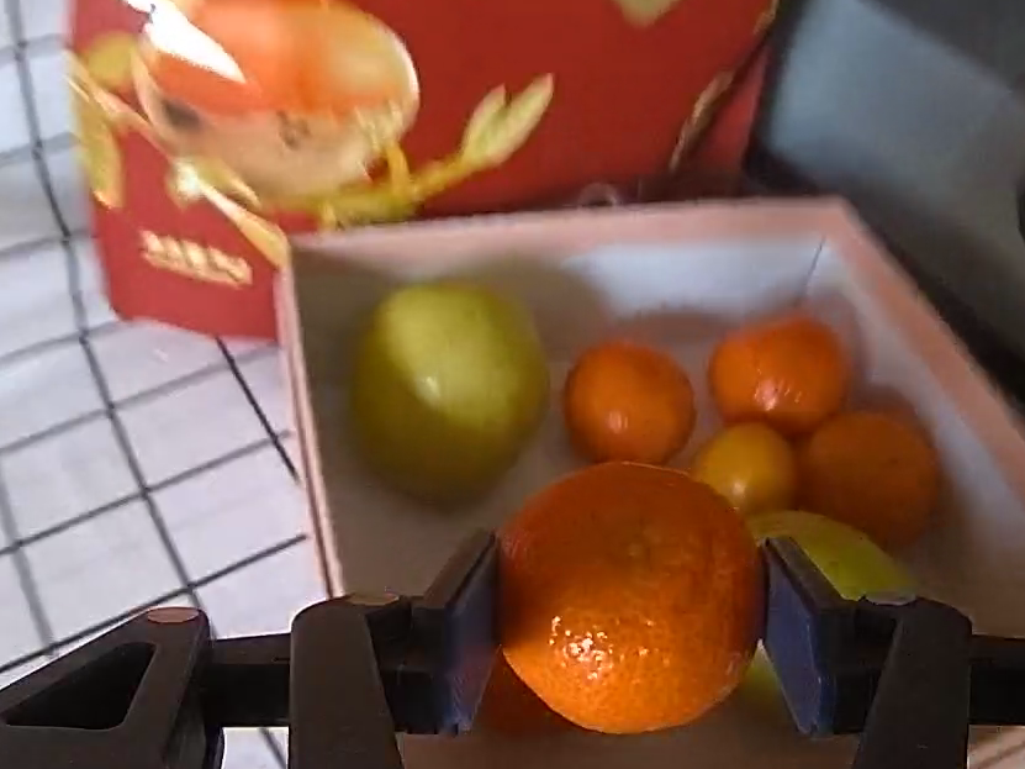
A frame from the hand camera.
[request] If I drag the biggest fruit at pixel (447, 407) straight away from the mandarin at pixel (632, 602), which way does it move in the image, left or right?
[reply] left
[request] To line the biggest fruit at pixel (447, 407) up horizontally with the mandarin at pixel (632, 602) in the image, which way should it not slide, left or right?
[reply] left
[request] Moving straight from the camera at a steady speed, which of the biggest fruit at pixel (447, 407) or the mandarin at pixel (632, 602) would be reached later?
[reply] the biggest fruit
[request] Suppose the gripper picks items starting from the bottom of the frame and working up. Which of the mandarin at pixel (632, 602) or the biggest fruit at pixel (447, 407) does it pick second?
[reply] the biggest fruit
